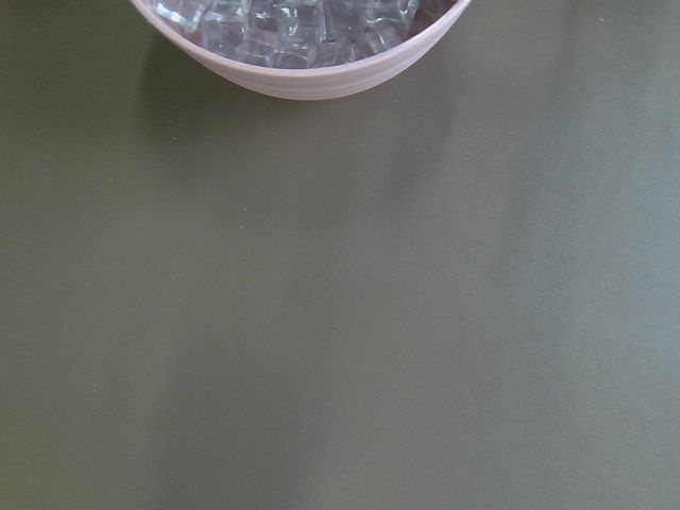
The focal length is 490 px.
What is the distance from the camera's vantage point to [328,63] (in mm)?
258

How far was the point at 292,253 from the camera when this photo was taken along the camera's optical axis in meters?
0.304

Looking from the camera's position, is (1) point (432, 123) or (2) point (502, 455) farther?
(1) point (432, 123)

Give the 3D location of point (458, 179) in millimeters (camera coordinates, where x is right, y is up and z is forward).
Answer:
(73, 46, 306)

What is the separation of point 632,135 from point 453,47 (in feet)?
0.410

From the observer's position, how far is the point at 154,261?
1.005 feet

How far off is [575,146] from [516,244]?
7.3 cm

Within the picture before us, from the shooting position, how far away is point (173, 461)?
0.290 meters

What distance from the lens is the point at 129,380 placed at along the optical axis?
29.7 cm

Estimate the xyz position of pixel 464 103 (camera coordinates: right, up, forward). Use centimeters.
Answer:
(7.8, 9.5, 31.2)

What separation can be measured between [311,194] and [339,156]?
0.099 ft

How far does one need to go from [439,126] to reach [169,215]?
17.9cm

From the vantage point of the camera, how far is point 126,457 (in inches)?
11.46

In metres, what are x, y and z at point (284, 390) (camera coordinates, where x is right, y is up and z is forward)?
(-0.034, -0.082, 0.293)

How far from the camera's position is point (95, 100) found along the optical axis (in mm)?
322

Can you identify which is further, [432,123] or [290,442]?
[432,123]

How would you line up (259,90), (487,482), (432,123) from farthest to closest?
(432,123)
(487,482)
(259,90)

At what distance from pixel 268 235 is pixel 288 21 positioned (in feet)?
0.401

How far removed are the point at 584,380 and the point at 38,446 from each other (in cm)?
32.7

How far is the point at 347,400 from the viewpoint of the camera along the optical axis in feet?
0.953

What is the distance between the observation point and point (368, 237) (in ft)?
0.995

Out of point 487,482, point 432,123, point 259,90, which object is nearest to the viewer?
point 259,90
